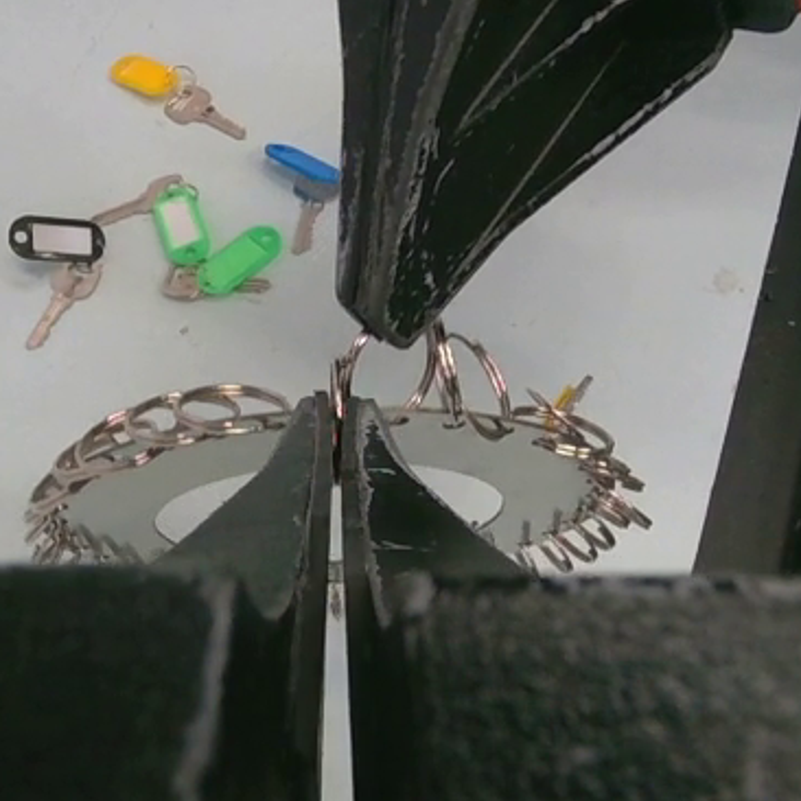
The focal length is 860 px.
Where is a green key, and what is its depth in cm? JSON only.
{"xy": [244, 257], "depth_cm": 42.5}
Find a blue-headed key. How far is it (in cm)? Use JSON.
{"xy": [311, 178], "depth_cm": 43.6}
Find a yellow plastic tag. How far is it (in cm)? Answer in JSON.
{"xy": [143, 75], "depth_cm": 49.0}
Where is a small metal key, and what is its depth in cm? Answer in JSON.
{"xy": [191, 108], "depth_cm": 48.0}
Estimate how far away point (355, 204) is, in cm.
14.4
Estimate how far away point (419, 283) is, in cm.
14.6
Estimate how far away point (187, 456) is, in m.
0.169
